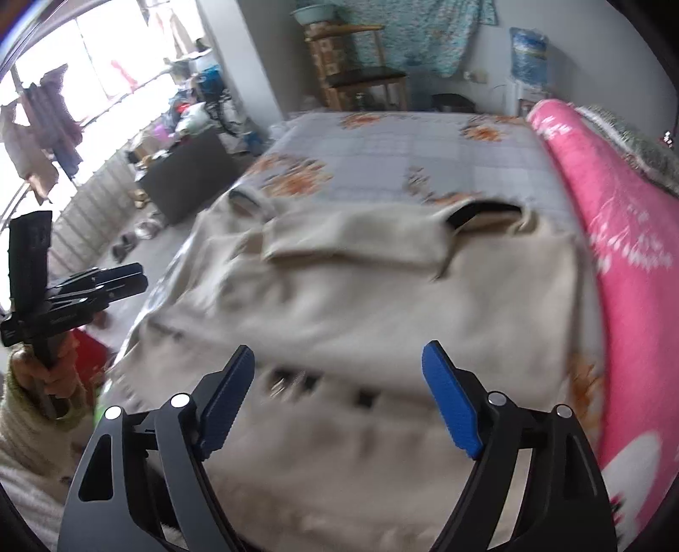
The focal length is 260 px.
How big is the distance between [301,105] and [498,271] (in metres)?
1.82

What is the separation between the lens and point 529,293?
189 millimetres

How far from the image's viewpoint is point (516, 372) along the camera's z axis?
15.0cm

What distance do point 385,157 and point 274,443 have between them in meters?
0.42

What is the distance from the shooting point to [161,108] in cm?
167.2

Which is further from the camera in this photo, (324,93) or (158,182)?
(324,93)

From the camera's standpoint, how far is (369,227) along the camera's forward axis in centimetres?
25.0

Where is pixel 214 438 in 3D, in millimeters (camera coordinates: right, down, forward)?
(-39, 50, 65)

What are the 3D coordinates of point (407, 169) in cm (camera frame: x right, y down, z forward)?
(10.7, -16.8, 36.0)

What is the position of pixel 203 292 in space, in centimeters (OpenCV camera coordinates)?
(-15.2, 1.3, 27.4)

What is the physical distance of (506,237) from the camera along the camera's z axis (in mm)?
228

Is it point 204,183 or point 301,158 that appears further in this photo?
point 204,183

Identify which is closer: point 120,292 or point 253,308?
point 120,292

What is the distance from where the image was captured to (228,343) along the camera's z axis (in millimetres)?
244

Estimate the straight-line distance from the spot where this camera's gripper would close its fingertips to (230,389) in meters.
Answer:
0.06

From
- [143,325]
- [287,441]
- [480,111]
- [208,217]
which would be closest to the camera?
[287,441]

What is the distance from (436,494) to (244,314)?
23.8 cm

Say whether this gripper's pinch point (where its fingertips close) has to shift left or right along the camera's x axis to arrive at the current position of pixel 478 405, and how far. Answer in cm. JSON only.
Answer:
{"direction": "right", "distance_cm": 4.4}

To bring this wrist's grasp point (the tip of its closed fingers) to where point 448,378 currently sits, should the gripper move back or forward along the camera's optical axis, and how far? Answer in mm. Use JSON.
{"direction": "back", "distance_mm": 45}

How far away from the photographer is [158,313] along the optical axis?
28.1 cm

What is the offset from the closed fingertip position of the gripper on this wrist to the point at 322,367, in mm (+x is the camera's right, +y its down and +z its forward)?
(-12, 33, 72)

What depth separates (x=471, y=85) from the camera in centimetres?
120.2

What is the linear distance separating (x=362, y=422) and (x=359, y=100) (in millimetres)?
1965

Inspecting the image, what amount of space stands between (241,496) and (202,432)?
0.17 metres

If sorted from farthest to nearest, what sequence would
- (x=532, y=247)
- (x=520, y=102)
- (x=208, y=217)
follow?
(x=520, y=102), (x=208, y=217), (x=532, y=247)

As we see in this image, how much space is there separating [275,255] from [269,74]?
5.289 ft

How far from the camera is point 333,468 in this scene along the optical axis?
6.27 inches
